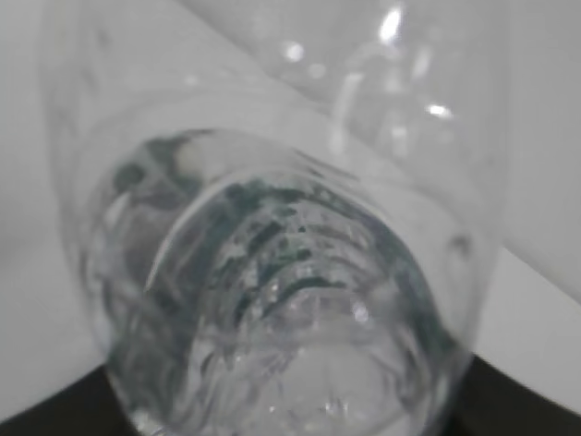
Of the point at (16, 162) and the point at (15, 19), the one with the larger depth is the point at (15, 19).
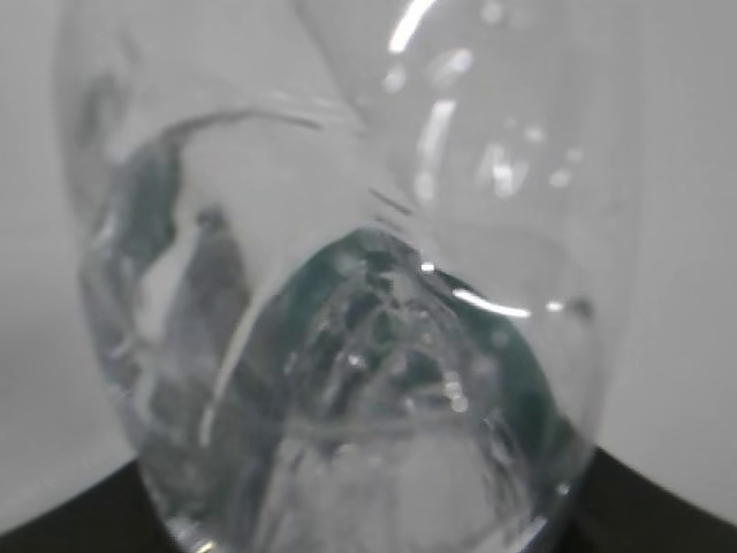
Of the point at (556, 513) and the point at (118, 440), the one with the larger depth is the point at (118, 440).
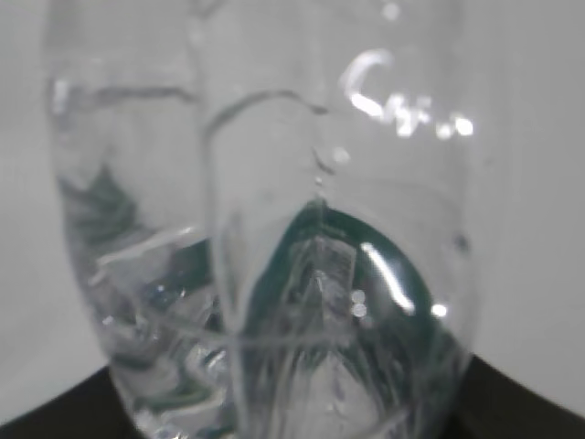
Of the point at (542, 308) and the point at (504, 406), the one with the larger depth is the point at (542, 308).
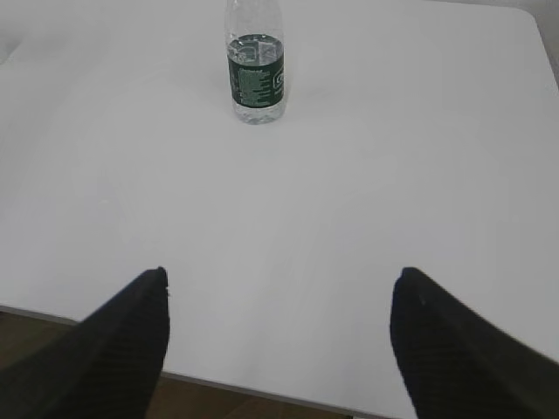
Of the bottle at pixel (256, 65) and the point at (414, 44), the one with the larger depth is the point at (414, 44).
